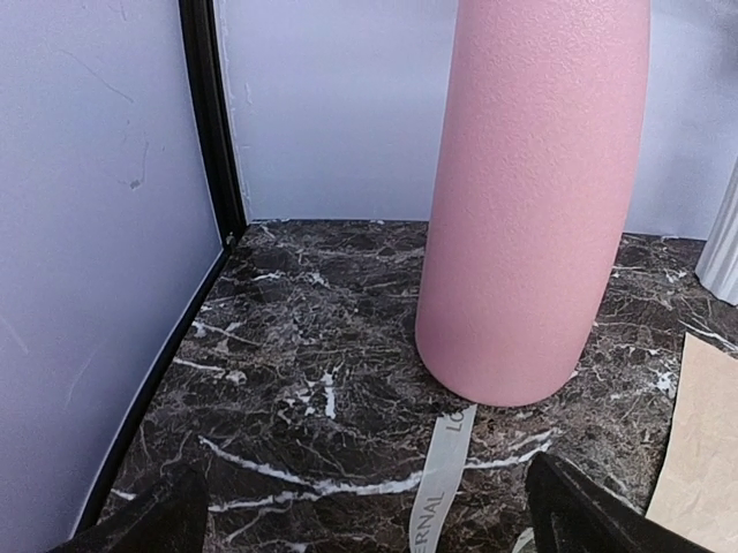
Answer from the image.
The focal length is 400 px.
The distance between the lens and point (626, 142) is 0.145 m.
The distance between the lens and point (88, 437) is 0.238 m.
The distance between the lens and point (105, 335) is 0.273 m.
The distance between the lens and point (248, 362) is 0.286 m.
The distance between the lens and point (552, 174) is 0.154 m.
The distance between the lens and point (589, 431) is 0.221 m.
